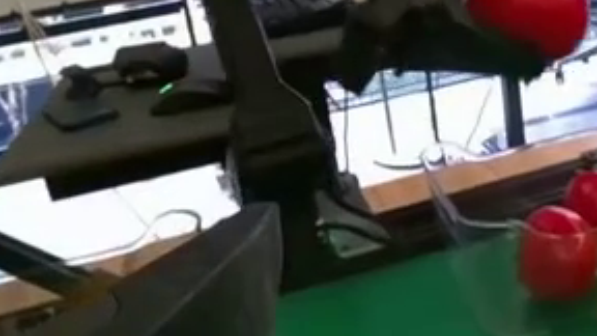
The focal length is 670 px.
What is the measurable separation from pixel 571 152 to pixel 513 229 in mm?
295

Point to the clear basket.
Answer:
[475, 239]

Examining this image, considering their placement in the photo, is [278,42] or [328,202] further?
[278,42]

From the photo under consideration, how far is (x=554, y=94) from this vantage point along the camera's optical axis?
11.041 feet

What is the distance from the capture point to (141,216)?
837mm

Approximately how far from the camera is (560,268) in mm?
469

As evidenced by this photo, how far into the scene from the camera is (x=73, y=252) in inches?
24.43

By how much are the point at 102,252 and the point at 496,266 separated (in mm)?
353

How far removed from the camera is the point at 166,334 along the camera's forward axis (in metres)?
0.071

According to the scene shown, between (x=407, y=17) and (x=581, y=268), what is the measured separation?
0.869 feet

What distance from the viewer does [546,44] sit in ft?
1.074

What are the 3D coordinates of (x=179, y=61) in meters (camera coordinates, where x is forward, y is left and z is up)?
(1.171, 0.195, 0.182)

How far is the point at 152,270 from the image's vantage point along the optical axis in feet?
0.272

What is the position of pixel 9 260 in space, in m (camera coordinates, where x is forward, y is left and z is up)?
(0.572, 0.219, -0.069)

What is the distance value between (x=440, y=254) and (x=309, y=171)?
14.9 cm

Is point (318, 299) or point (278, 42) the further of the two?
point (278, 42)

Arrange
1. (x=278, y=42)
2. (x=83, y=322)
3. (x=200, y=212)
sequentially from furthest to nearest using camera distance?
(x=278, y=42) > (x=200, y=212) > (x=83, y=322)

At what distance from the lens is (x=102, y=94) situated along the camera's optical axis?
1.161 meters
